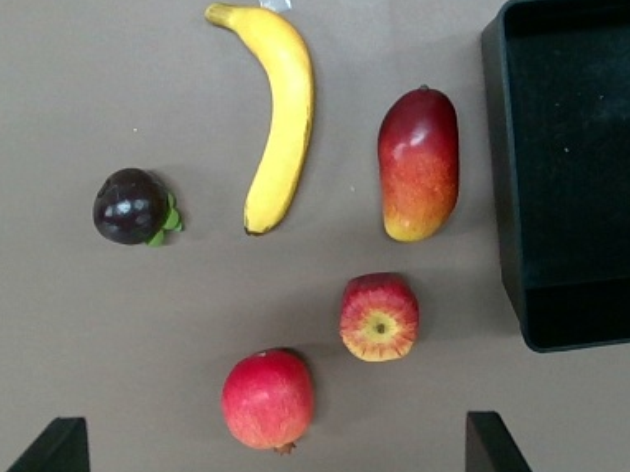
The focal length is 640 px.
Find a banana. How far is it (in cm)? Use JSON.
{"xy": [271, 38], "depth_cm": 49.6}
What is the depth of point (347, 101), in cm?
53.3
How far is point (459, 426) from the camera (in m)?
0.571
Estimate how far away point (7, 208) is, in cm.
56.7
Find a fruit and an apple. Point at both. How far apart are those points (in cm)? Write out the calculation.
Fruit: pixel (418, 131), depth ≈ 47.7 cm
Apple: pixel (380, 307), depth ≈ 49.7 cm
Gap in the image plane ≈ 13.8 cm
Depth gap = 49.7 - 47.7 = 2.0 cm
Straight-line distance = √(gap in the image plane² + depth gap²) = √(13.8² + 2.0²) = 13.9 cm
